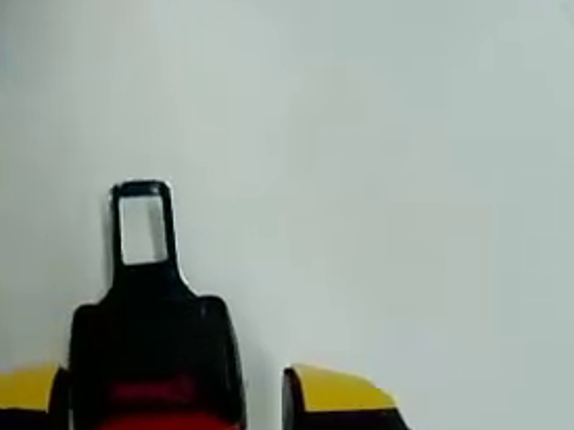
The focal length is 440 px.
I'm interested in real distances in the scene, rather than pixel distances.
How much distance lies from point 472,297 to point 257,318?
9.9 centimetres

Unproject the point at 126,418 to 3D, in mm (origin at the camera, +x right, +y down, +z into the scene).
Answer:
(-40, 55, 104)

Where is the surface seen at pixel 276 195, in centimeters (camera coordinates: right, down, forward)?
(-0.4, -0.8, 17.4)

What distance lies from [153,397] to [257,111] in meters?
0.124

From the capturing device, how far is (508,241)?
20.2 cm

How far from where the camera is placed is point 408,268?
0.179 meters

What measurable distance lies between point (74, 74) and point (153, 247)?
0.287ft

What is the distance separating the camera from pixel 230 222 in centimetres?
16.4

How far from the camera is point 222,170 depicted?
6.73 inches

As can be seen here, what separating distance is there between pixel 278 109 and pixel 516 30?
0.226m

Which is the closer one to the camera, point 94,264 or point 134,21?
point 94,264

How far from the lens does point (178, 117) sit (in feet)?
0.571

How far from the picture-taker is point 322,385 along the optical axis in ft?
0.348

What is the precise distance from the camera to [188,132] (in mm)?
173

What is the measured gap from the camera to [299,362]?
15.3cm

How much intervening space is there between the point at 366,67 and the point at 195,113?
0.308 feet

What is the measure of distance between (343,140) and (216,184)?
2.43 inches

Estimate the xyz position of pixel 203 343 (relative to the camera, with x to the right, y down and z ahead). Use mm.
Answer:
(-22, 37, 121)

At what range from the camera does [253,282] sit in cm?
15.9
